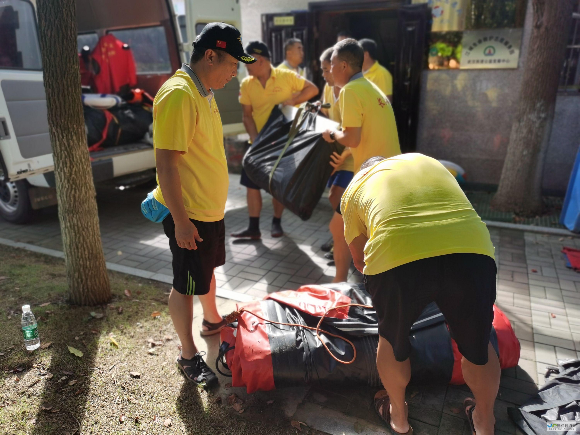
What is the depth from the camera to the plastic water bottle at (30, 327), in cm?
290.2
